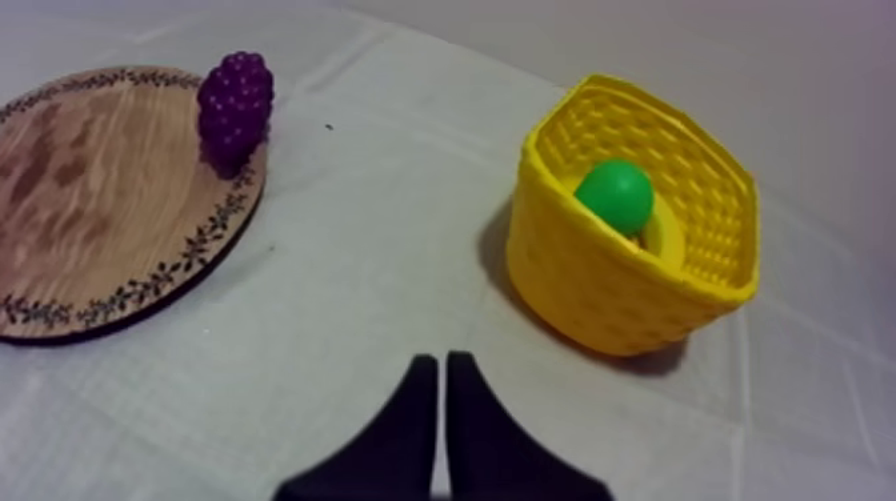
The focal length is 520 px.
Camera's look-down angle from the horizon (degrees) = 46
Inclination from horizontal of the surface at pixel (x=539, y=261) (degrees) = 80
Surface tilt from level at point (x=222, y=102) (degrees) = 20
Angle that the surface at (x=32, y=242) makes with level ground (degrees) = 1
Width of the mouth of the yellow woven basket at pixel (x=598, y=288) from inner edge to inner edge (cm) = 21.9
